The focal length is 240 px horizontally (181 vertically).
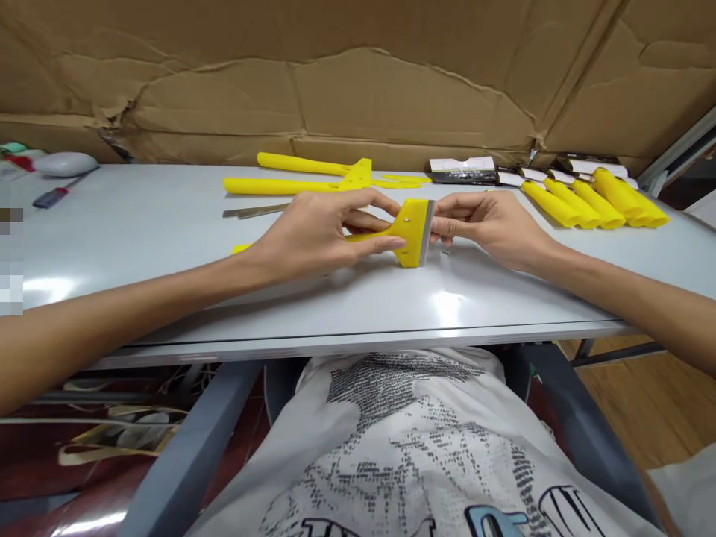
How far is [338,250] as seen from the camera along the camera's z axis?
0.634ft

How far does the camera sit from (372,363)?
0.369 metres

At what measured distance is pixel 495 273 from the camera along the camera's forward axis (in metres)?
0.236

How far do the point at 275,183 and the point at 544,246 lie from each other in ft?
1.175

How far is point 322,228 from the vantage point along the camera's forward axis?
18.2cm

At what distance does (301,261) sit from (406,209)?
10.2 cm

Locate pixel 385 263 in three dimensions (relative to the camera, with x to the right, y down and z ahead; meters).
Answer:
(0.031, -0.007, 0.264)

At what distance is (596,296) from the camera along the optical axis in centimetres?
17.0

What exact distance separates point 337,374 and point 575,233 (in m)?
0.454

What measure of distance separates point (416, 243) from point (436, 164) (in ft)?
0.879

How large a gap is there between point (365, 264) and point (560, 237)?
0.269m

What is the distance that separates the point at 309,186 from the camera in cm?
36.5

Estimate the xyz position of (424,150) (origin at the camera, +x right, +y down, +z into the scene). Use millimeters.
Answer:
(115, -272, 395)

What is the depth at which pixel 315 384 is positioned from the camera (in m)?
0.396

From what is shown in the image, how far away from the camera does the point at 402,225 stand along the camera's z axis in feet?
0.697

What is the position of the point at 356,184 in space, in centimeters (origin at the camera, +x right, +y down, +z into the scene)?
(0.0, -17.2, 37.4)

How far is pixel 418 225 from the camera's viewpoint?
210 millimetres
